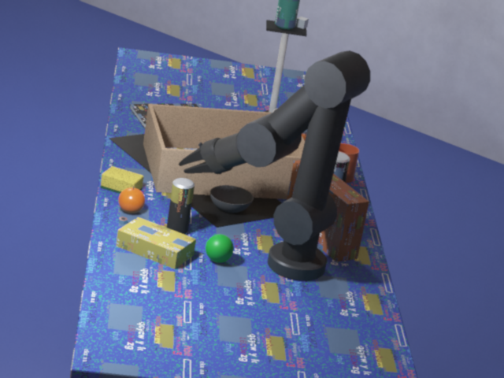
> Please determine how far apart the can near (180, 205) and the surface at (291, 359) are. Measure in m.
about 0.57 m
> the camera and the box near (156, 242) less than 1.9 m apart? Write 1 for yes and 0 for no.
0
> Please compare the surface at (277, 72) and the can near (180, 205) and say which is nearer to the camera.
the can near (180, 205)
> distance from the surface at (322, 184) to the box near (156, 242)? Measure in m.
about 0.41 m
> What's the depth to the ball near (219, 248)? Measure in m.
about 3.20 m
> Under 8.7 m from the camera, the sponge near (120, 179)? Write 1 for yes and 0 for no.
1
